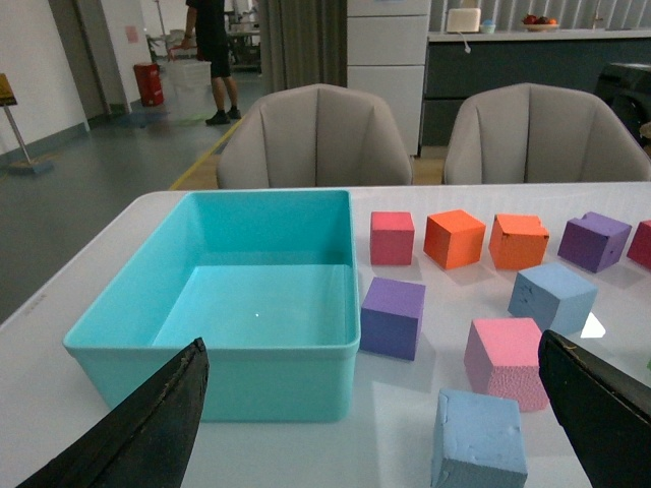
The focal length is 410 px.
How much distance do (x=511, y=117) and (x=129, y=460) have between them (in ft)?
3.887

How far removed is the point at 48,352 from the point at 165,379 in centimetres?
49.1

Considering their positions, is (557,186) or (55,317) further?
(557,186)

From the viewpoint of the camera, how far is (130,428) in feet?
0.229

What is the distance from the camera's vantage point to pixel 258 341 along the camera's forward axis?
468 mm

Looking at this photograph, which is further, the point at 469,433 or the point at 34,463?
the point at 34,463

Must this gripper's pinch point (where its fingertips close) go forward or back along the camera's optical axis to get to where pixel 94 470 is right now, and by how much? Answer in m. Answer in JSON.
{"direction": "back", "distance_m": 0.040}

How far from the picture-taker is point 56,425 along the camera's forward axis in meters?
0.382

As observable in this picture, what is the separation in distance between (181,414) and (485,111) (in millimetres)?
1136

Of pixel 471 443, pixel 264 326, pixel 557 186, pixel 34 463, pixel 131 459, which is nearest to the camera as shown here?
pixel 131 459

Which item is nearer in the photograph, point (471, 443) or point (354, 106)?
point (471, 443)

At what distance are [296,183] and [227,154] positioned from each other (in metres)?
0.202

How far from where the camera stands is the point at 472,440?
283 millimetres

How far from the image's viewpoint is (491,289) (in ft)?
1.782

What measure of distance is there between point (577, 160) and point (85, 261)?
1158 millimetres

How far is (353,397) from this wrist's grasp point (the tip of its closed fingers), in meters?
0.321

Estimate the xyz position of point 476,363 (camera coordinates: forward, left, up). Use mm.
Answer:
(382, -143, -107)

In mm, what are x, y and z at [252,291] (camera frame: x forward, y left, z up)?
(554, 99, -56)

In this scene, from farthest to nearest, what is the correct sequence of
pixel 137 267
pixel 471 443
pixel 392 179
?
pixel 392 179 > pixel 137 267 > pixel 471 443

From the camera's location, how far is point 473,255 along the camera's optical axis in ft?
1.924

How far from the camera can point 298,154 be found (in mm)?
1101

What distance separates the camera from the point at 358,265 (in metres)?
0.603

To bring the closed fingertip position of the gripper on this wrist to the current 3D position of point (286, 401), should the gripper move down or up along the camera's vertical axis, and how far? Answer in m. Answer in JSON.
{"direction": "down", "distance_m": 0.109}

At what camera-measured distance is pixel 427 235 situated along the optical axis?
1.990ft

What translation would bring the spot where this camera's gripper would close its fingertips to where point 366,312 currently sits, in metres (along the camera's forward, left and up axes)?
(0.312, -0.033, -0.042)

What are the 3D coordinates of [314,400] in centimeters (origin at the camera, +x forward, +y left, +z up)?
(34.7, 0.9, -12.9)

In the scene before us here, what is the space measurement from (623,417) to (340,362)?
253mm
